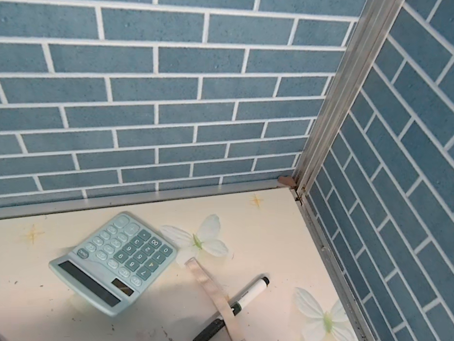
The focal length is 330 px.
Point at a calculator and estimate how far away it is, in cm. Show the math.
Pixel: (114, 265)
Edges: (79, 294), (148, 225)
Apparent span = √((148 − 79)² + (294 − 225)²) = 98 px
Physical span ≈ 14.6 cm
Depth = focal length × physical span / apparent span = 330 × 14.6 / 98 = 49.2 cm
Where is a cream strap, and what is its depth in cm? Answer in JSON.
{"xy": [201, 275], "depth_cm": 53.5}
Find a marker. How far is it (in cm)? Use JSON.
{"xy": [260, 283], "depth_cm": 54.1}
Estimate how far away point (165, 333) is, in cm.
47.3
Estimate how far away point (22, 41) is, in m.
0.384
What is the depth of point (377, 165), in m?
0.535
